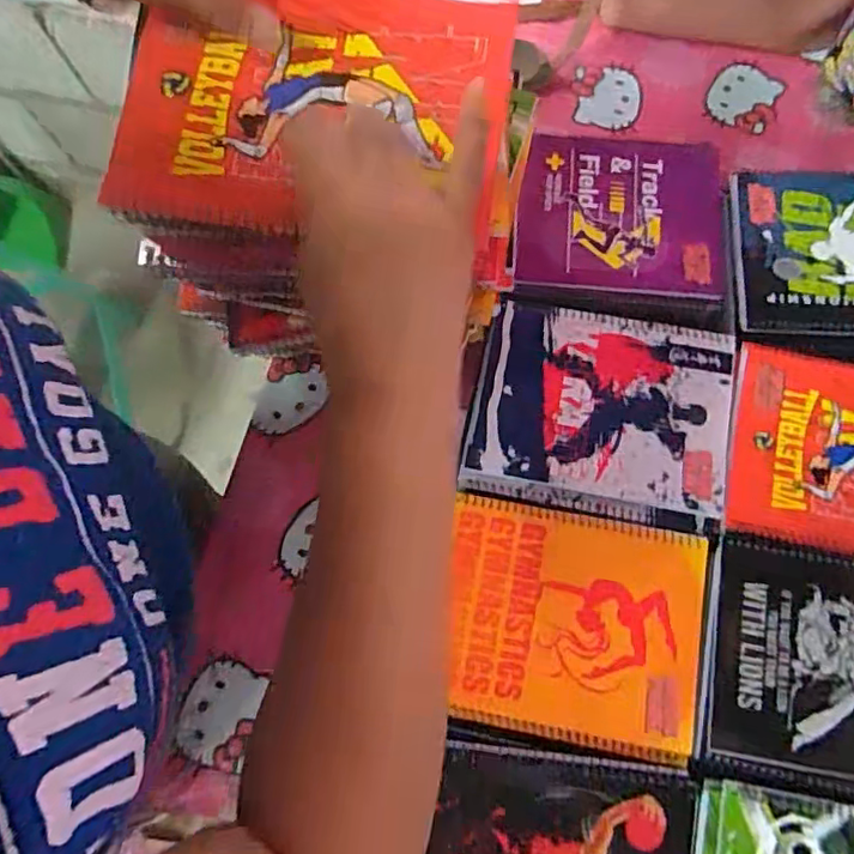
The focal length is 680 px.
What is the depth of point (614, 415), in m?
0.54
